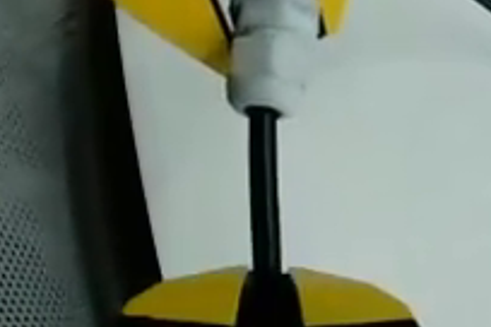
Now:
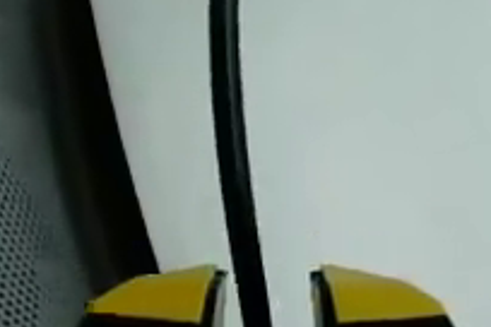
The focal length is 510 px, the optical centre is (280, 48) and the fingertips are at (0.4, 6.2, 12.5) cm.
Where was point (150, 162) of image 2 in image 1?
[175, 238]
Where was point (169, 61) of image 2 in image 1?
[196, 146]
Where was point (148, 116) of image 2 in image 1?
[174, 197]
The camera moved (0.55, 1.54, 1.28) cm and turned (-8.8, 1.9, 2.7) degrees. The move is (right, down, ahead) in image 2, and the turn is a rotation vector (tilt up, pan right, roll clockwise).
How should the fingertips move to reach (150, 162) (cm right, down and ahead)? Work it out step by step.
In image 1: (175, 238)
Lens distortion: too large to triangulate
Depth by eye ≈ 18.9 cm
Right of the camera ≈ -5.0 cm
Down from the camera ≈ 4.4 cm
From the fingertips = (right, down, depth) − fingertips = (-5.0, 4.4, 18.9) − (0.4, 6.2, 12.5) = (-5.4, -1.8, 6.4) cm
Between the fingers? no
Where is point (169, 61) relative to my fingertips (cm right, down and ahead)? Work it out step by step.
In image 1: (196, 146)
Lens distortion: too large to triangulate
Depth by eye ≈ 20.7 cm
Right of the camera = (x − centre x) × depth ÷ focal length = (169 − 280) × 20.7 ÷ 510 = -4.5 cm
Down from the camera = (y − centre y) × depth ÷ focal length = (61 − 48) × 20.7 ÷ 510 = 0.5 cm
From the fingertips = (right, down, depth) − fingertips = (-4.5, 0.5, 20.7) − (0.4, 6.2, 12.5) = (-4.9, -5.7, 8.2) cm
Between the fingers? no
